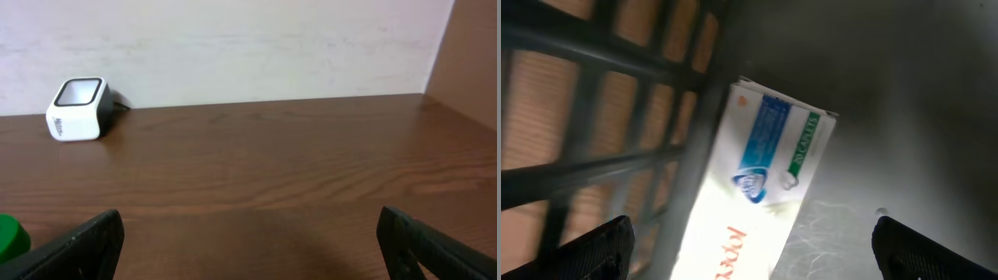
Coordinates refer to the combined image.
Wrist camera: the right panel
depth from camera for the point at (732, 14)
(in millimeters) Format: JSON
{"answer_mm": 174}
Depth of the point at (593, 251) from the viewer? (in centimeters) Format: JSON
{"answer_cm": 7.7}
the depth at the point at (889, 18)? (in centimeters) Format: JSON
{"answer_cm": 16.1}
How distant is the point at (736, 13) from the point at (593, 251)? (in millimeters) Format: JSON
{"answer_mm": 160}
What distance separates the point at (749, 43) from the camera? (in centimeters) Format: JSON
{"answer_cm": 17.4}
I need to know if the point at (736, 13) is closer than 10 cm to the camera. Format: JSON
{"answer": false}
